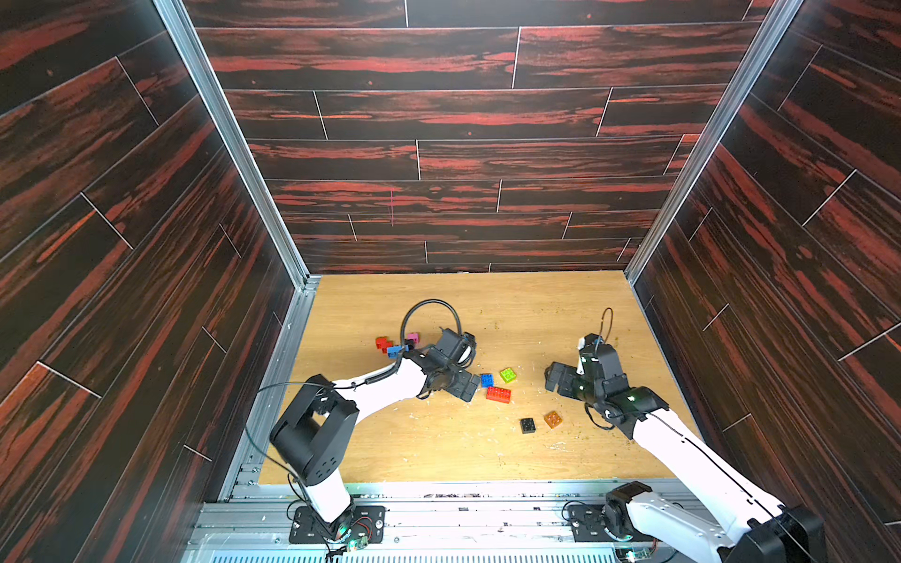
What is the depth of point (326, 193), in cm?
98.6
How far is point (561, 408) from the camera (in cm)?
92.5
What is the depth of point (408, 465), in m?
0.839
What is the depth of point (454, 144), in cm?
87.7
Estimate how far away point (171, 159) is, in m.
0.696
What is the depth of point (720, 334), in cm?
84.4
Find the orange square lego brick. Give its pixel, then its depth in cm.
(552, 419), 89.0 cm
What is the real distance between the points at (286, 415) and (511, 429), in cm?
58.5
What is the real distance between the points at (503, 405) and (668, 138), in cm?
80.7
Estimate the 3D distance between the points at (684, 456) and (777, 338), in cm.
42.0
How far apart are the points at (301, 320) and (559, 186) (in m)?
0.902
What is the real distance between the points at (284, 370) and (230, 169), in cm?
56.2
